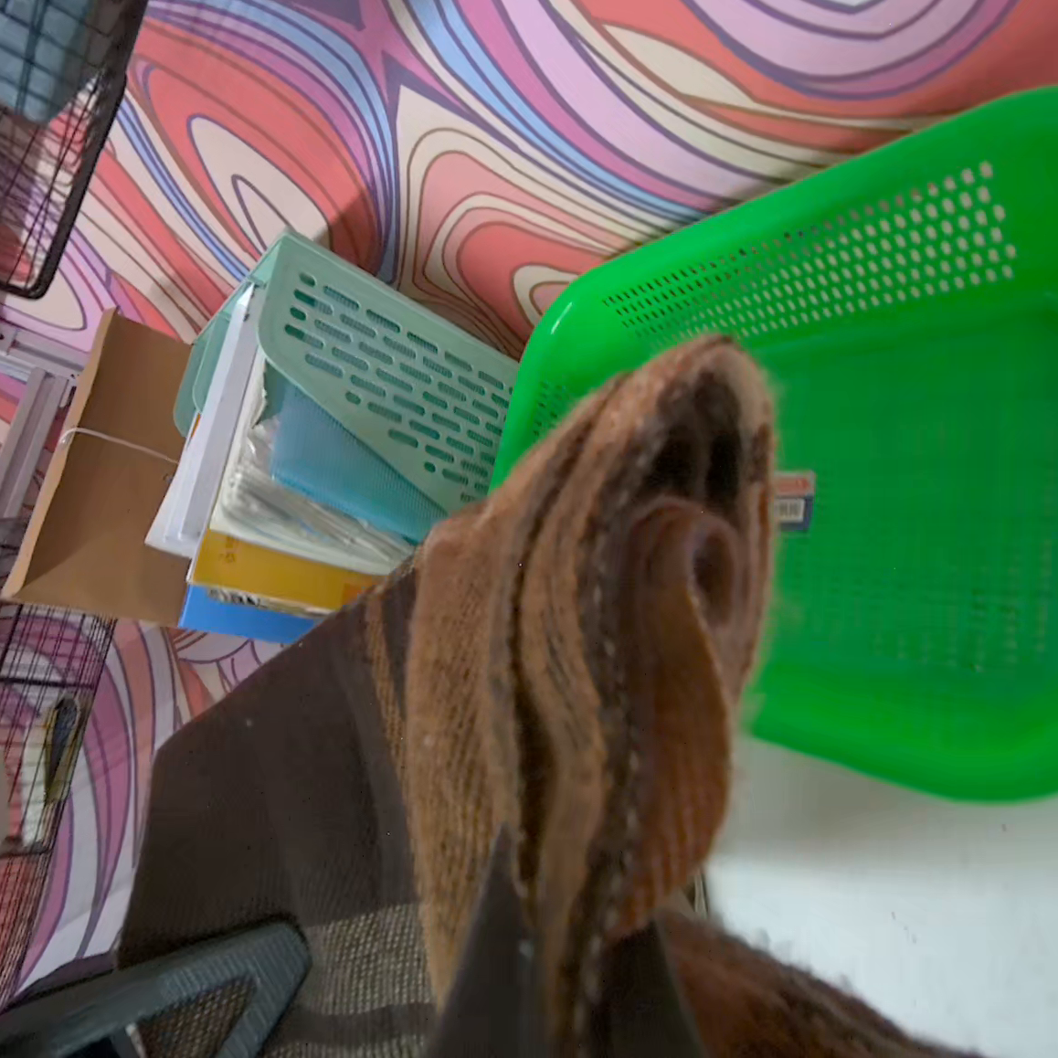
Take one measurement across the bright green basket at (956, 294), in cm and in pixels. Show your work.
True size ≈ 27.4 cm
Opposite edges: (843, 762), (849, 162)
Apparent size = √((849 − 843)² + (762 − 162)²) = 600 px
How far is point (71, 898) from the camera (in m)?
0.598
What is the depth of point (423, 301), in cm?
57.5
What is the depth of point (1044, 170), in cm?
26.5
